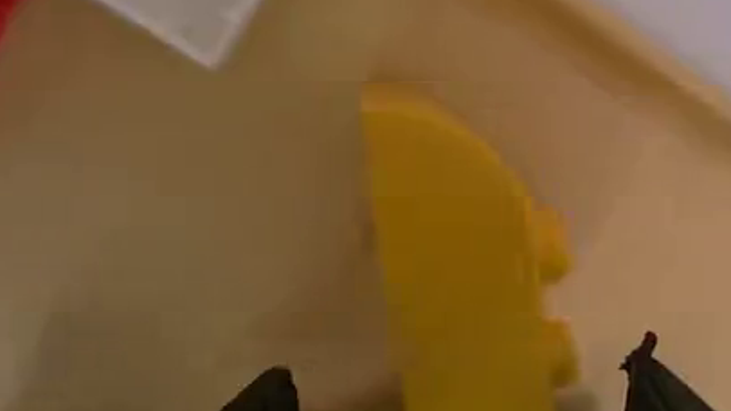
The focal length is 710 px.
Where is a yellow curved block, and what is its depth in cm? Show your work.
Position in the image: (463, 246)
Endpoints: (390, 330), (540, 307)
Size in the image = √((540 − 390)² + (330 − 307)²) = 152 px
True size ≈ 2.0 cm
Depth = focal length × true size / size in the image = 710 × 2.0 / 152 = 9.3 cm
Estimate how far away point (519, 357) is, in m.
0.092
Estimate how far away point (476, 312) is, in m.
0.090
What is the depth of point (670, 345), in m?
0.129
